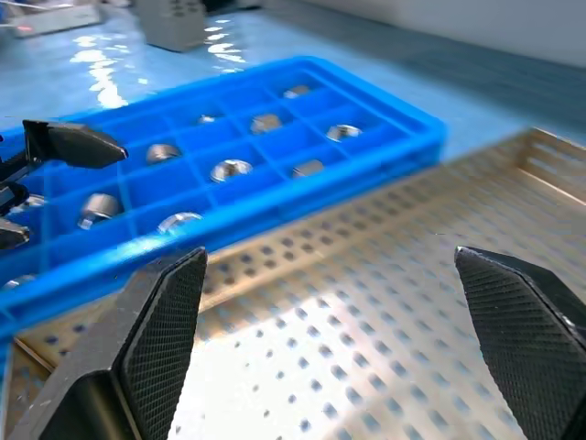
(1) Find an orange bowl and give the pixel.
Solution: Not in view
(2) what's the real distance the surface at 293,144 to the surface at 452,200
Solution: Roughly 0.146 metres
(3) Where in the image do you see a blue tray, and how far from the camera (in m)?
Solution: 403,119, 0.308 metres
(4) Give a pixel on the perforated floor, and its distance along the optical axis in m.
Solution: 367,348, 0.213 metres
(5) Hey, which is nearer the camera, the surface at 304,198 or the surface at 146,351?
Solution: The surface at 146,351
